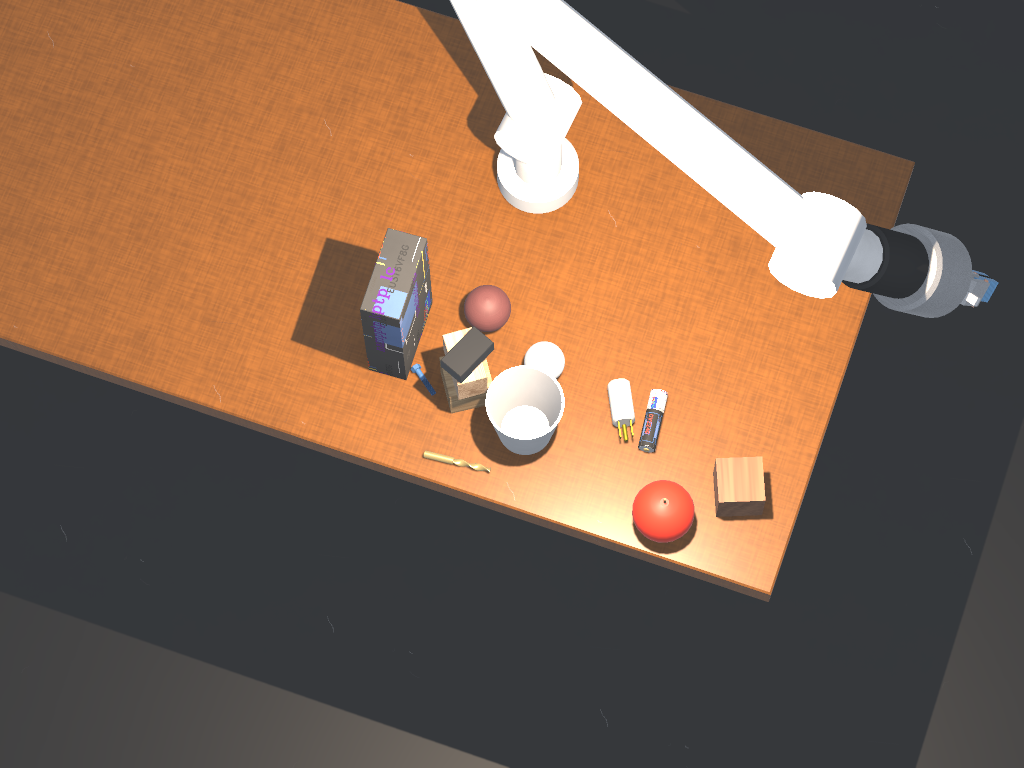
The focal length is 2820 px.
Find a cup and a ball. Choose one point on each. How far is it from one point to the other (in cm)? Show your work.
Cup: pixel (525, 408), depth: about 295.1 cm
Ball: pixel (487, 308), depth: about 294.3 cm
Difference across the image: about 11.2 cm
Depth difference = 295.1 - 294.3 = 0.8 cm
Straight-line distance = sqrt(difference across the image^2 + depth difference^2) = sqrt(11.2^2 + 0.8^2) = 11.2 cm
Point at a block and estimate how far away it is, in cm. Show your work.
Location: (739, 486)
Opposite edges: (737, 457), (740, 515)
Span in pixels = sqrt((740 - 737)^2 + (515 - 457)^2) = 58 px
Physical span: about 6.0 cm
Depth = focal length * physical span / span in pixels = 2820 * 6.0 / 58 = 291.7 cm
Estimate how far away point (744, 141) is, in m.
3.06
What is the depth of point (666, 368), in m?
2.97
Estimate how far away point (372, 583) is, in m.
3.70
